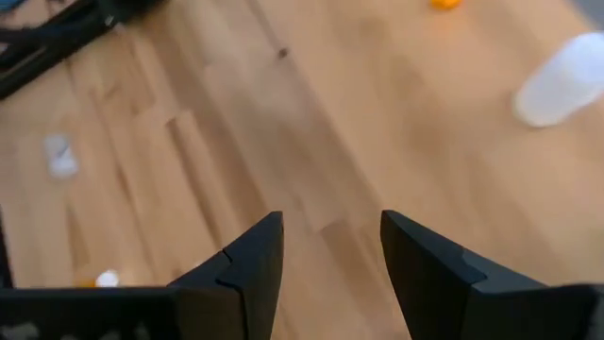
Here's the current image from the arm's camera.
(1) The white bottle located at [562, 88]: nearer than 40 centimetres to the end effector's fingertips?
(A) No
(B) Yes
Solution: (B) Yes
